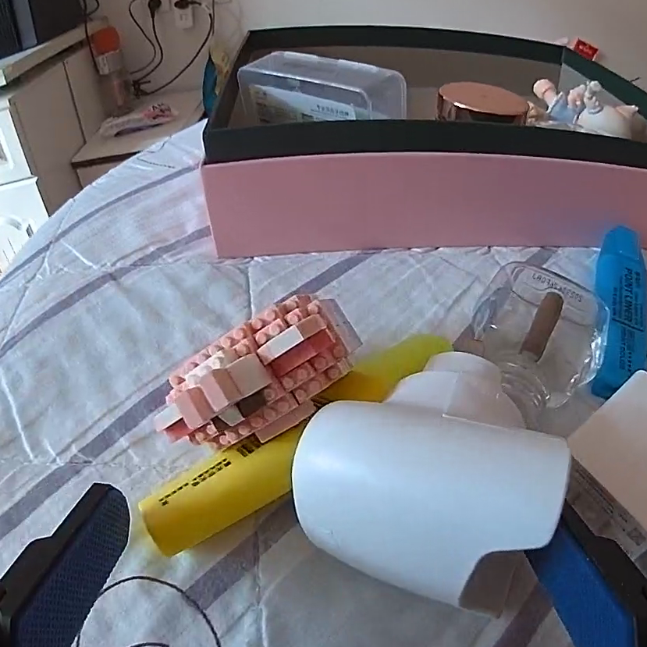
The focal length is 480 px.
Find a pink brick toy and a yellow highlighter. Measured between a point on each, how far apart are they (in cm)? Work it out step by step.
Pink brick toy: at (257, 380), depth: about 10.4 cm
Yellow highlighter: at (232, 485), depth: about 11.6 cm
Offset in the image plane: about 2.9 cm
Depth offset = 11.6 - 10.4 = 1.2 cm
Total distance = sqrt(offset in the image plane^2 + depth offset^2) = sqrt(2.9^2 + 1.2^2) = 3.1 cm
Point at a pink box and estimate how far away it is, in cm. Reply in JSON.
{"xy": [322, 200], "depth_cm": 18.8}
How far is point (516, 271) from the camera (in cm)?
19.3
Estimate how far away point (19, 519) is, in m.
0.12
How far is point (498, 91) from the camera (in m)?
0.20
